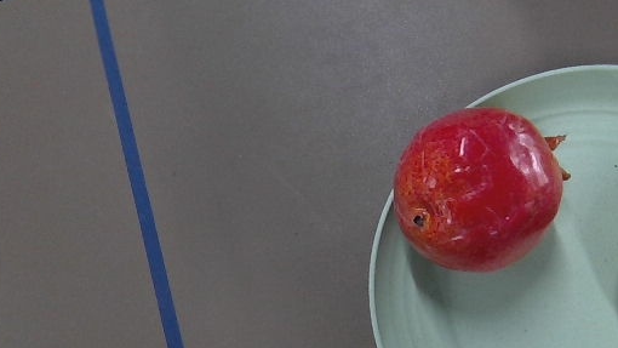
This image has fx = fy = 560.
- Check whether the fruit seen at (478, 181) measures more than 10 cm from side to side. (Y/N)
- N
